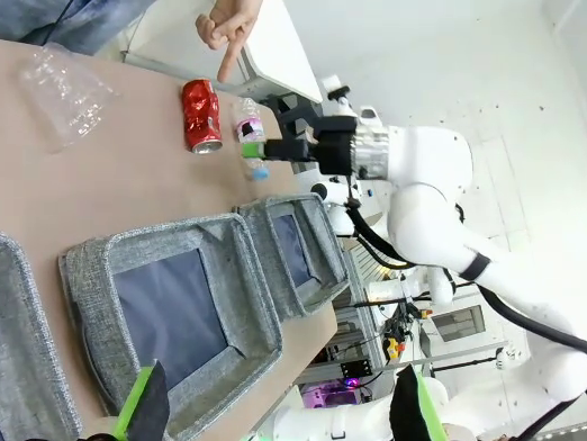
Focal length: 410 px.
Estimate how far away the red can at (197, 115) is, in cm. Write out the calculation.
Real size ≈ 5.6 cm
Edges: (184, 117), (218, 114)
Size in the image = √((218 - 184)² + (117 - 114)²) = 34 px
Distance from the camera = focal length · real size / size in the image = 410 · 5.6 / 34 = 67.5 cm
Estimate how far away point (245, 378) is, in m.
0.54
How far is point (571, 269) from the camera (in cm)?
288.9
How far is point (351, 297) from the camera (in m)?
2.01
